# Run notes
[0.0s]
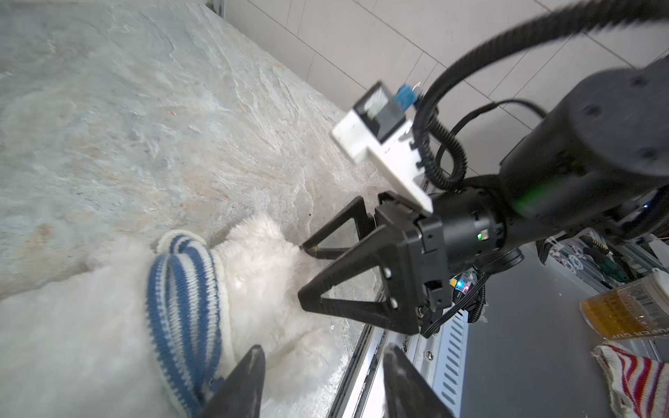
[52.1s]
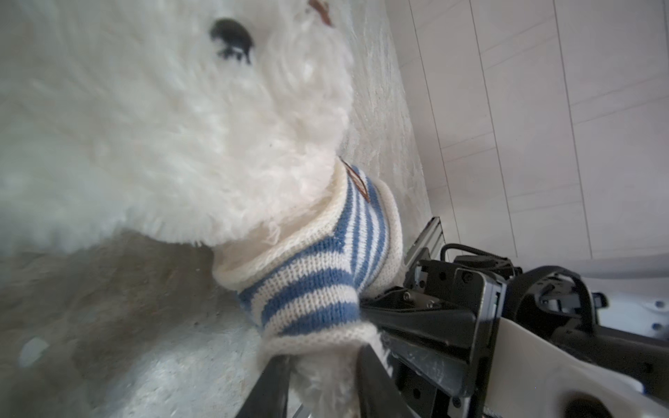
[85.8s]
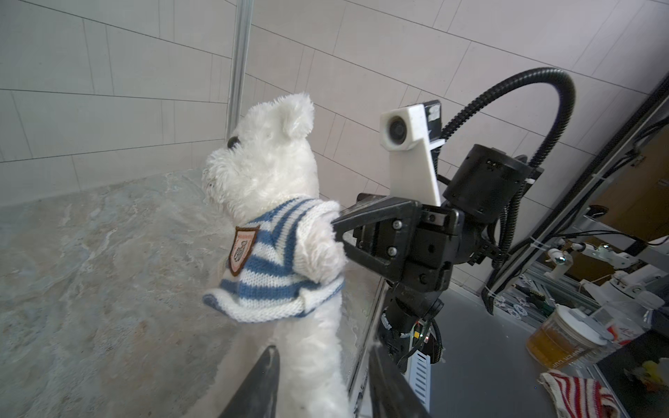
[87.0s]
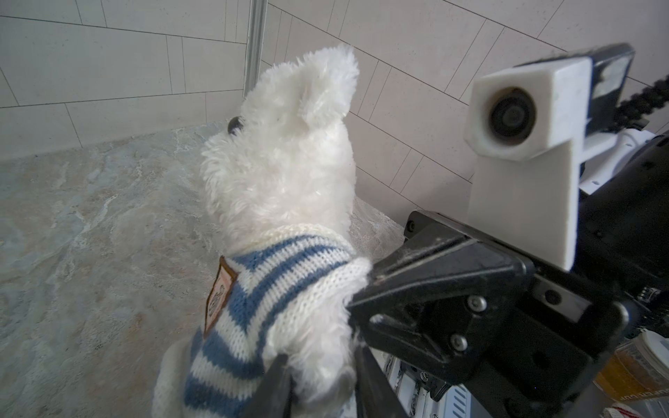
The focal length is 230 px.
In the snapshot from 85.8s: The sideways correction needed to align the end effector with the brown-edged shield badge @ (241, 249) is 5.2 cm left.
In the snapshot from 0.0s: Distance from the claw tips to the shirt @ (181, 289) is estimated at 11.2 cm.
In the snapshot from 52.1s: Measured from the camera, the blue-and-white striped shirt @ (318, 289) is 9.2 cm away.
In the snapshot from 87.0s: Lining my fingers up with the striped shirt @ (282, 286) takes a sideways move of 1.5 cm left.
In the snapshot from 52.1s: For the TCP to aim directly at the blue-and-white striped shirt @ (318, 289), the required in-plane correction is 0.1 cm left and 2.4 cm up.
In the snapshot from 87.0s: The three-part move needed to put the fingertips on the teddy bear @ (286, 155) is 1.7 cm left, 6.2 cm up and 6.3 cm forward.
